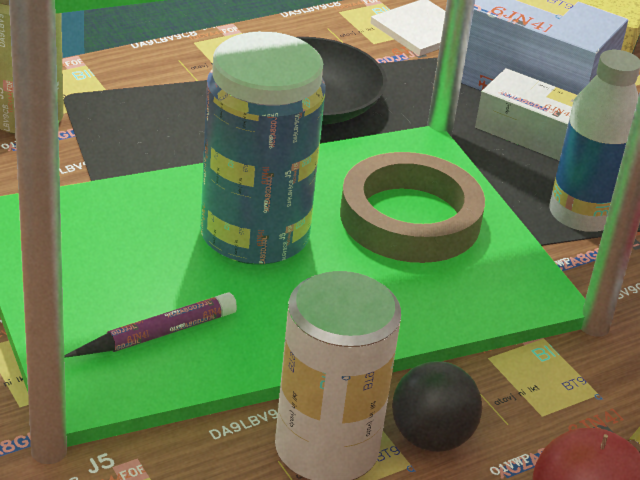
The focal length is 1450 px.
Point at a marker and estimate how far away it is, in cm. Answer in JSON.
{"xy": [159, 325], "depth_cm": 95.7}
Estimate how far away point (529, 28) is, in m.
1.215
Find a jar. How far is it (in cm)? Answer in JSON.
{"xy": [261, 147], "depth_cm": 96.7}
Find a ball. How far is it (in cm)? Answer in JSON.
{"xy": [437, 406], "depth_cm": 88.8}
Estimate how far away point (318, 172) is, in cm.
113.3
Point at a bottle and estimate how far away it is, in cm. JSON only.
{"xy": [596, 143], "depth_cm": 107.4}
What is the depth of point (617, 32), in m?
1.227
